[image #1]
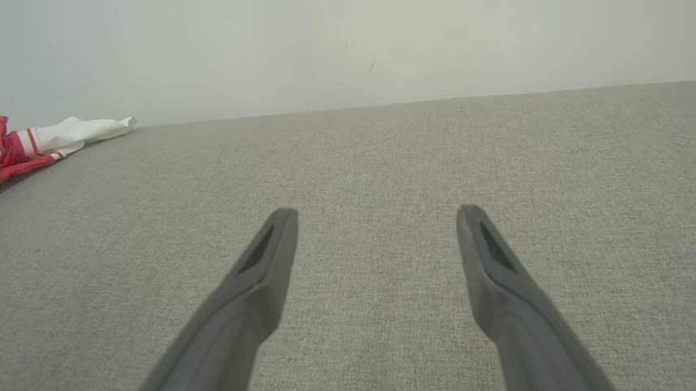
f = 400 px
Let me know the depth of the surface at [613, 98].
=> 36.3 centimeters
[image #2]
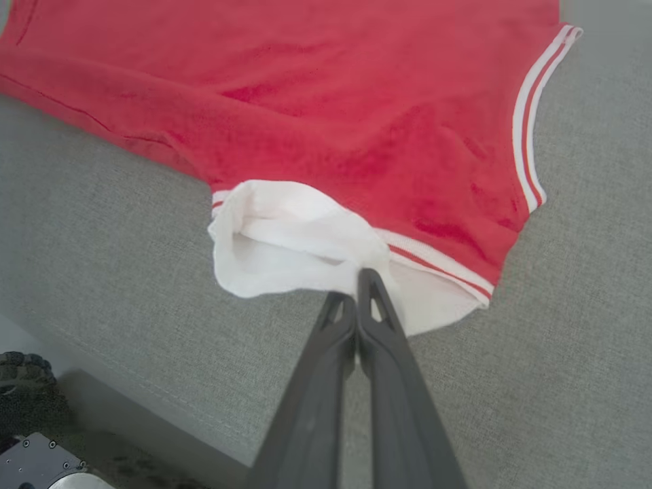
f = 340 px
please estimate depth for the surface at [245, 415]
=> 17.9 centimeters
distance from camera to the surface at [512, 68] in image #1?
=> 55.0 centimeters
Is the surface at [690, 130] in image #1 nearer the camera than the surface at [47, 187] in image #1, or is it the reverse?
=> The surface at [690, 130] in image #1
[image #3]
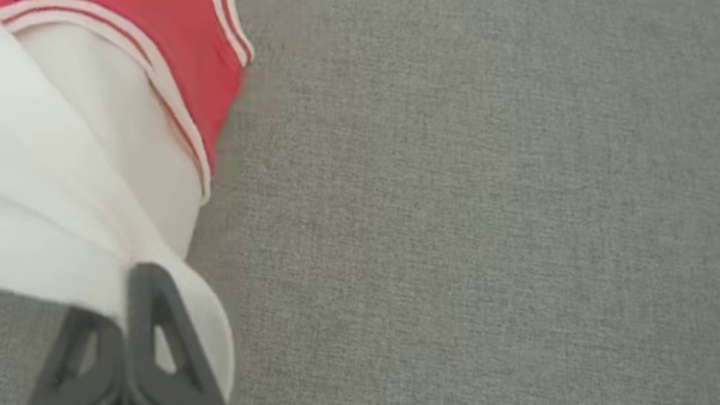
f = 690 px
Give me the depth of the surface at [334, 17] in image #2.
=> 26.2 centimeters
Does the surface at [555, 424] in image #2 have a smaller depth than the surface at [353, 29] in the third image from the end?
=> Yep
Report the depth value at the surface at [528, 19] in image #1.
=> 51.1 centimeters
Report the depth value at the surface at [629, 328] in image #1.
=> 17.5 centimeters
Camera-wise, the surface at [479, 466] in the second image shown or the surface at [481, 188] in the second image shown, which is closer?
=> The surface at [479, 466] in the second image shown
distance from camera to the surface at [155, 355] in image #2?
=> 19.6 centimeters
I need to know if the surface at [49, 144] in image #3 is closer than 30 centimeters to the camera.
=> Yep
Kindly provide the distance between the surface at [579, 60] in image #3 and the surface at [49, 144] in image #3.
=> 24.6 centimeters
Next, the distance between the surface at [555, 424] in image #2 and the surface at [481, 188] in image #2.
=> 13.8 centimeters
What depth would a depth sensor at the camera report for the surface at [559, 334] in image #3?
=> 26.4 centimeters
